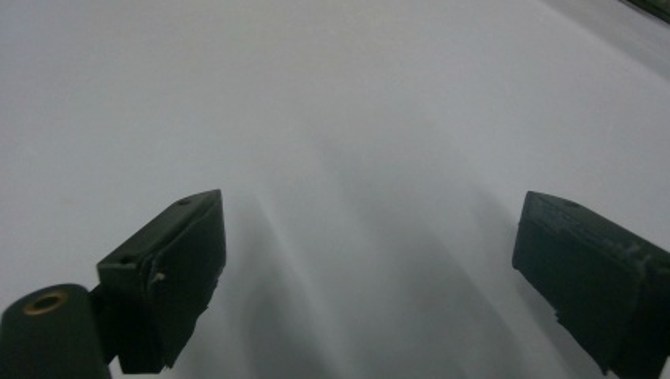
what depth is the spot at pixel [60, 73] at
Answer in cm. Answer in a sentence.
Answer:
It's 16.2 cm away.
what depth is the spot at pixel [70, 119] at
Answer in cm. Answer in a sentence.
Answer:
It's 14.8 cm away.
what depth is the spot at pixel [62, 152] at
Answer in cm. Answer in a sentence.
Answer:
It's 13.9 cm away.
